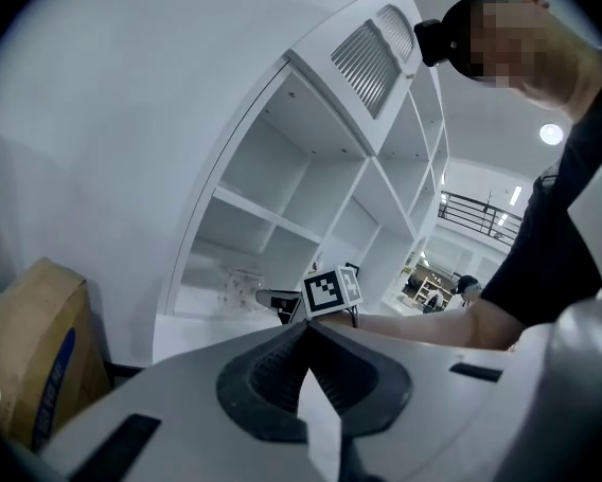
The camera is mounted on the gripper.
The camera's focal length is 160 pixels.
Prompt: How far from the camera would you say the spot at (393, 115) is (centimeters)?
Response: About 32.7 centimetres.

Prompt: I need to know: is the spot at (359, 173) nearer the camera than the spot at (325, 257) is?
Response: Yes

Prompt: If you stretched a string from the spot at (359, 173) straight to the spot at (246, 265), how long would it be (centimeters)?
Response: It's about 46.0 centimetres.

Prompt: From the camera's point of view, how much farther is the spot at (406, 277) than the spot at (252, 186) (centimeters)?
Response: 112.4 centimetres.

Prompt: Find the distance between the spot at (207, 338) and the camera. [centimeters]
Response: 25.0 centimetres or so.

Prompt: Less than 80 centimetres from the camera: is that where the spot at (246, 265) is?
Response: Yes

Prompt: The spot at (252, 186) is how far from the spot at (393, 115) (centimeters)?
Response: The distance is about 45.4 centimetres.

